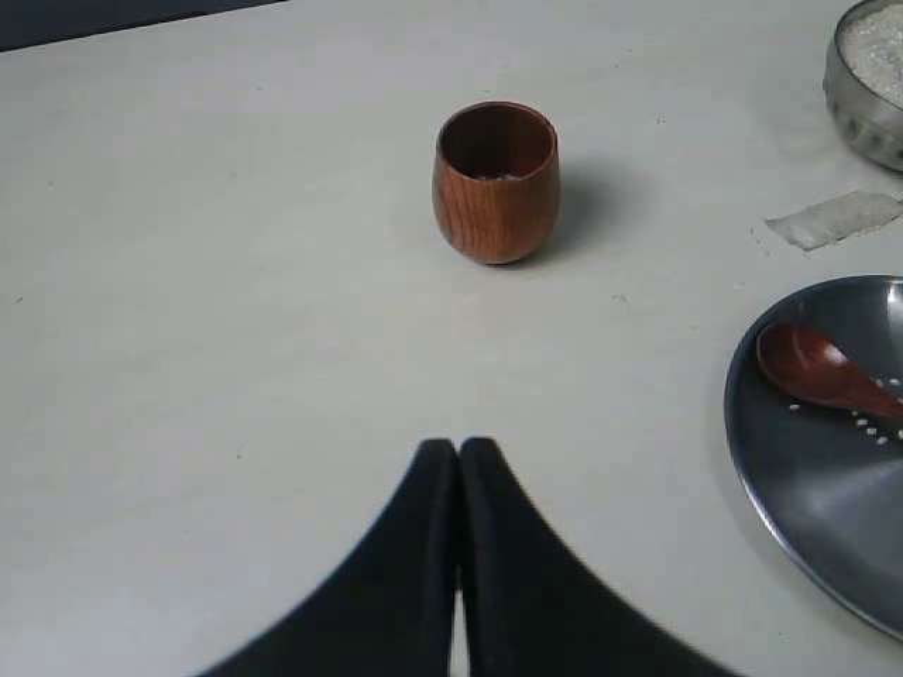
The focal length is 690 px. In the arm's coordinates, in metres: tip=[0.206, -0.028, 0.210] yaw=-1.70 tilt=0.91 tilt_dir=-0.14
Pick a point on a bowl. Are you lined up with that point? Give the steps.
Bowl: pixel (867, 119)
Where the gripper would land, going straight down: (448, 646)
Gap right in the image: about 0.260 m
Gap up in the image: about 0.295 m
Image right, in the arm's axes = (cos(yaw), sin(yaw)) = (cos(-1.70), sin(-1.70)) = (-0.129, -0.992)
Image up, in the arm's axes = (-sin(yaw), cos(yaw)) = (0.992, -0.129)
Move = gap right * image right + gap up * image up = 0.260 * (-0.129, -0.992) + 0.295 * (0.992, -0.129) = (0.259, -0.296) m
New position = tip + move = (0.206, -0.028) + (0.259, -0.296) = (0.465, -0.324) m
Length of the move = sqrt(0.259^2 + (-0.296)^2) = 0.393 m
Lined up (within 0.02 m)? 0.393 >= 0.02, so no
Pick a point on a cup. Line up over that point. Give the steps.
Cup: pixel (497, 184)
Where the gripper would land, going straight down: (448, 646)
Gap right in the image: about 0.024 m
Gap up in the image: about 0.208 m
Image right, in the arm's axes = (cos(yaw), sin(yaw)) = (cos(-1.70), sin(-1.70)) = (-0.129, -0.992)
Image up, in the arm's axes = (-sin(yaw), cos(yaw)) = (0.992, -0.129)
Move = gap right * image right + gap up * image up = 0.024 * (-0.129, -0.992) + 0.208 * (0.992, -0.129) = (0.203, -0.051) m
New position = tip + move = (0.206, -0.028) + (0.203, -0.051) = (0.409, -0.079) m
Length of the move = sqrt(0.203^2 + (-0.051)^2) = 0.209 m
Lined up before the move (within 0.02 m)? 0.209 >= 0.02, so no
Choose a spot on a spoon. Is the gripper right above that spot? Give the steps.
Spoon: pixel (800, 360)
Where the gripper would land, going straight down: (448, 646)
Gap right in the image: about 0.182 m
Gap up in the image: about 0.133 m
Image right, in the arm's axes = (cos(yaw), sin(yaw)) = (cos(-1.70), sin(-1.70)) = (-0.129, -0.992)
Image up, in the arm's axes = (-sin(yaw), cos(yaw)) = (0.992, -0.129)
Move = gap right * image right + gap up * image up = 0.182 * (-0.129, -0.992) + 0.133 * (0.992, -0.129) = (0.108, -0.198) m
New position = tip + move = (0.206, -0.028) + (0.108, -0.198) = (0.314, -0.226) m
Length of the move = sqrt(0.108^2 + (-0.198)^2) = 0.226 m
Lined up (within 0.02 m)? 0.226 >= 0.02, so no
